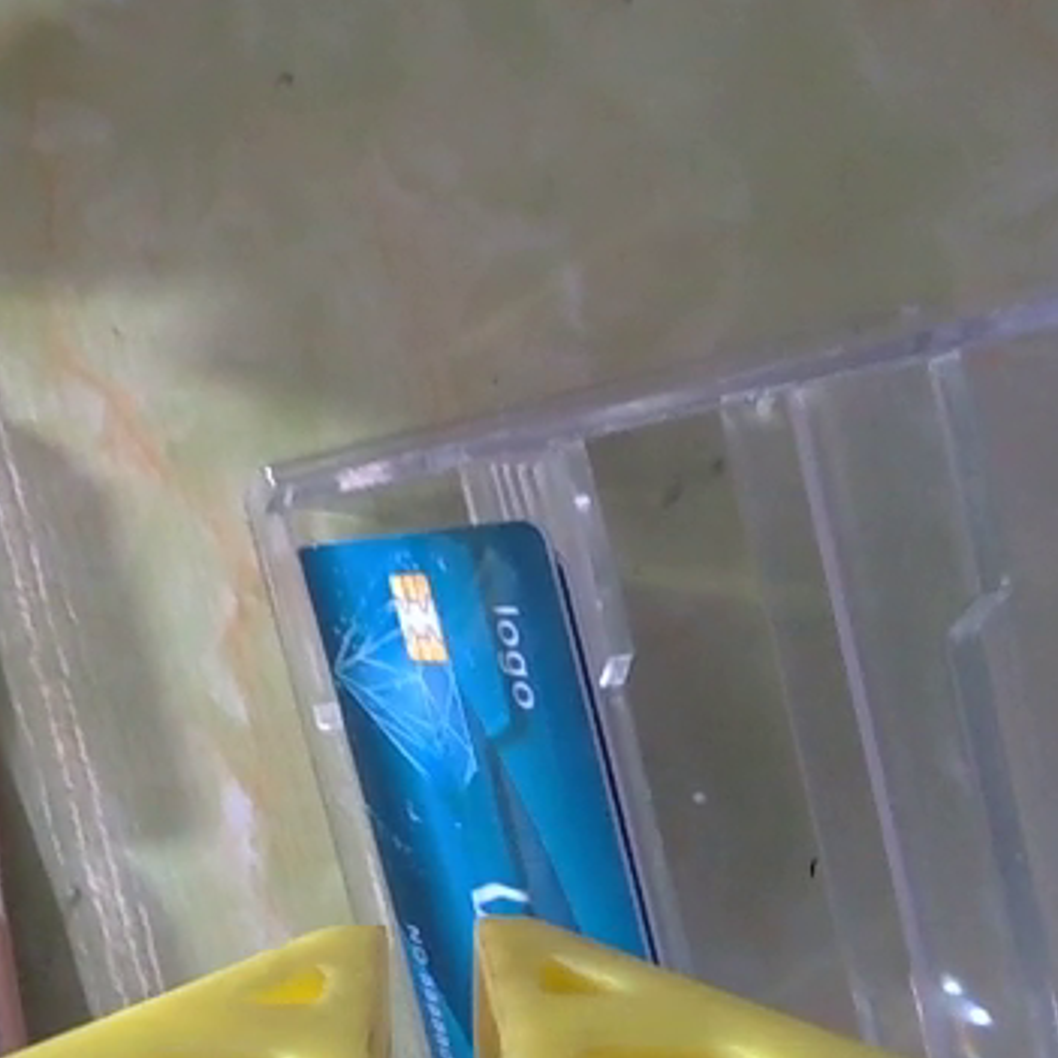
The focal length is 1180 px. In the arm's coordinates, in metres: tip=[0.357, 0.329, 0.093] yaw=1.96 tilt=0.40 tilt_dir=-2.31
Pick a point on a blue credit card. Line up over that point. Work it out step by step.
Blue credit card: pixel (477, 788)
Going straight down, the gripper lands at: (495, 808)
Offset right in the picture ≈ -0.003 m
Offset up in the picture ≈ 0.001 m
Picture right, in the arm's axes = (cos(yaw), sin(yaw)) = (cos(1.96), sin(1.96)) = (-0.379, 0.925)
Picture up, in the arm's axes = (-sin(yaw), cos(yaw)) = (-0.925, -0.379)
Move = offset right × picture right + offset up × picture up = -0.003 × (-0.379, 0.925) + 0.001 × (-0.925, -0.379) = (0.000, -0.003) m
Goal = tip + move = (0.357, 0.329) + (0.000, -0.003) = (0.357, 0.326) m
Length of the move = √(0.000² + (-0.003)²) = 0.003 m
Already lined up (within 0.02 m)? 0.003 < 0.02, so yes
